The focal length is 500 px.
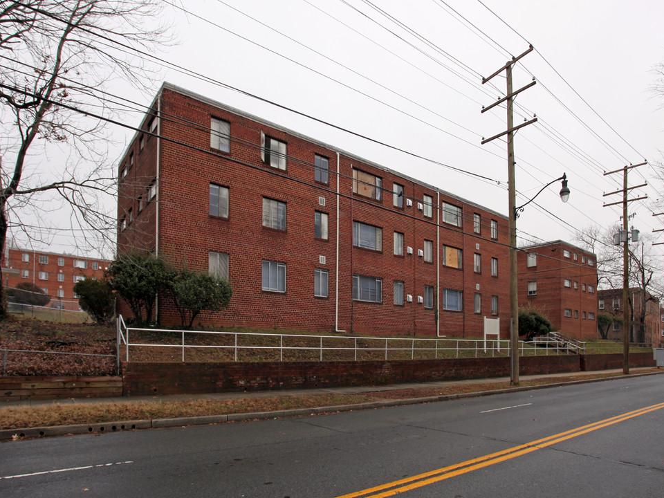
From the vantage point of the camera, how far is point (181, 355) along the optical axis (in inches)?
588

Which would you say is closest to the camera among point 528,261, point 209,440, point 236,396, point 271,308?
point 209,440

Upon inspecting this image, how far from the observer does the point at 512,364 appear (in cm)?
2018

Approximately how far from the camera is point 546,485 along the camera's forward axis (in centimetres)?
611

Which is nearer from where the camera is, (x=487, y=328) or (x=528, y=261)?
(x=487, y=328)

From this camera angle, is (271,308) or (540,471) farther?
(271,308)

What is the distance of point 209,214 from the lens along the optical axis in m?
20.9

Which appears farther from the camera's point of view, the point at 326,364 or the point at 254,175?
the point at 254,175

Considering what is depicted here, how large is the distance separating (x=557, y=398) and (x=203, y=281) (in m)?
12.7

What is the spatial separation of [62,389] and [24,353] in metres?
1.73

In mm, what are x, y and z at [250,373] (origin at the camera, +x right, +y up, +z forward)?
(-2437, -3691, 14783)

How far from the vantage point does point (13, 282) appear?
62.2 meters

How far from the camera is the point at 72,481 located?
20.3ft

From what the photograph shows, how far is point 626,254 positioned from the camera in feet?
96.3

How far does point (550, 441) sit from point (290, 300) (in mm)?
15545

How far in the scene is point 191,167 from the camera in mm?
20526

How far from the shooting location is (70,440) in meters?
8.61

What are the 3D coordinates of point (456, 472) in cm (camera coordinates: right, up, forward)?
(169, -302, 671)

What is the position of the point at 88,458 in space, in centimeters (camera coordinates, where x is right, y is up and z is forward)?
(-358, -307, 732)

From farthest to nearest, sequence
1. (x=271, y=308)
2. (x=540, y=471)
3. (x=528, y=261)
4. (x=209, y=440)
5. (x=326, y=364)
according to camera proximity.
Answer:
(x=528, y=261) > (x=271, y=308) > (x=326, y=364) > (x=209, y=440) > (x=540, y=471)

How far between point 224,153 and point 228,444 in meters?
15.5

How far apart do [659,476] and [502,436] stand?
2974 mm

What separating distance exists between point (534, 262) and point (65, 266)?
6019 cm
